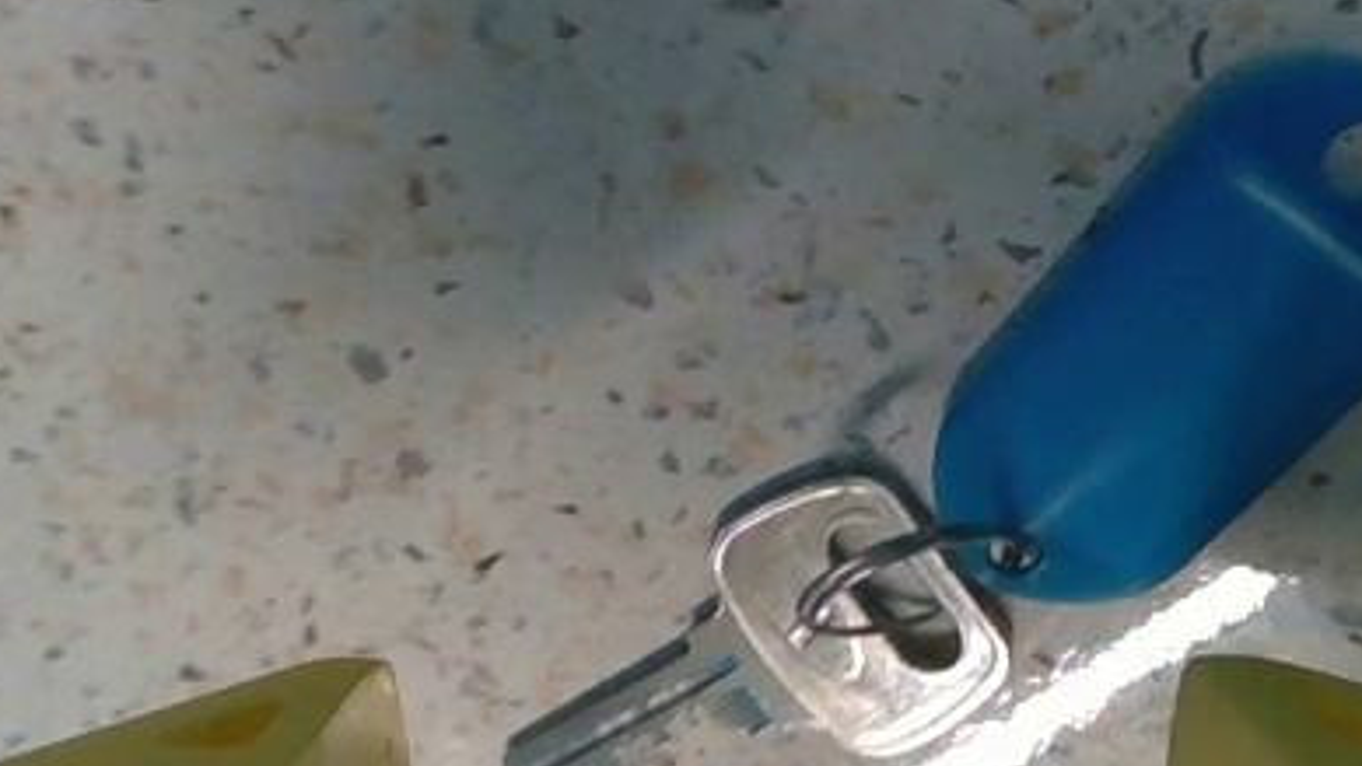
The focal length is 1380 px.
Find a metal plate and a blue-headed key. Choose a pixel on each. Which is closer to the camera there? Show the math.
Metal plate: at (887, 704), depth ≈ 11.6 cm
Blue-headed key: at (1300, 225), depth ≈ 9.1 cm
Depths: 9.1 < 11.6
Answer: blue-headed key
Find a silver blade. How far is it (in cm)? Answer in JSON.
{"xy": [586, 746], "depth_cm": 12.8}
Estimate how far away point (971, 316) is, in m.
0.105
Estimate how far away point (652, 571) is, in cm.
12.1
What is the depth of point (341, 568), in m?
0.131
